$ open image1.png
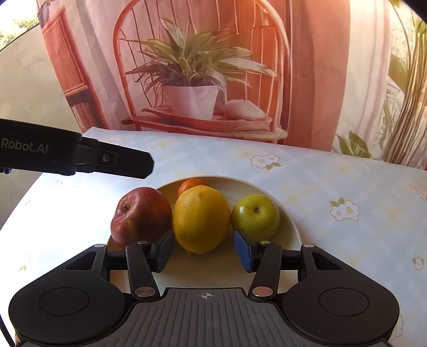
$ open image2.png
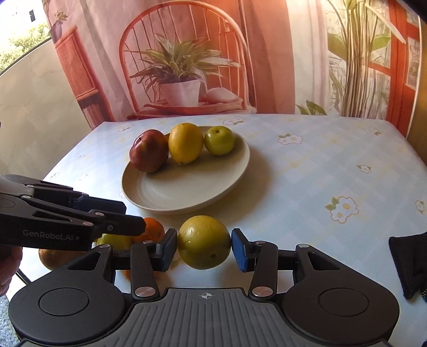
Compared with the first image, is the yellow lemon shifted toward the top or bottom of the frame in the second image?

Top

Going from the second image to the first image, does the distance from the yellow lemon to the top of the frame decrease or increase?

Increase

